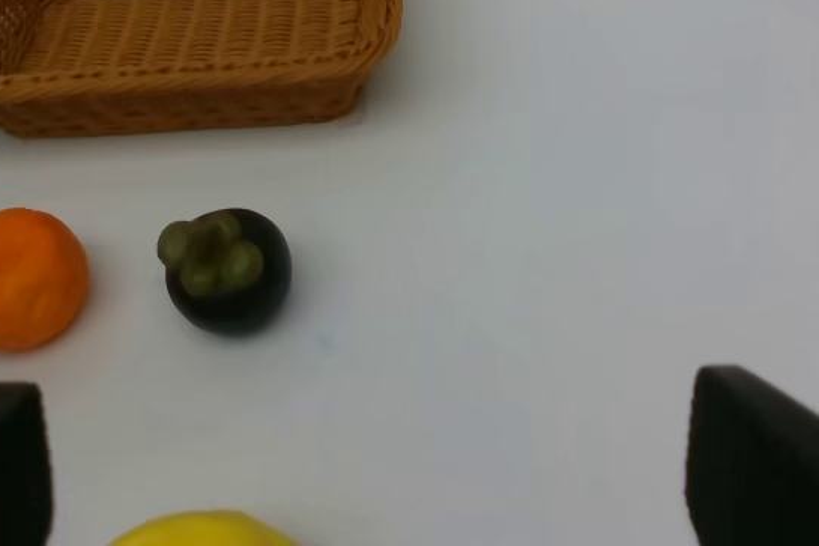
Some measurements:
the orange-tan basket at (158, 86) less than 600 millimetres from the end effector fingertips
Yes
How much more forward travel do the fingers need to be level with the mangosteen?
276 millimetres
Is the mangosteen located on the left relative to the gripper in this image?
Yes
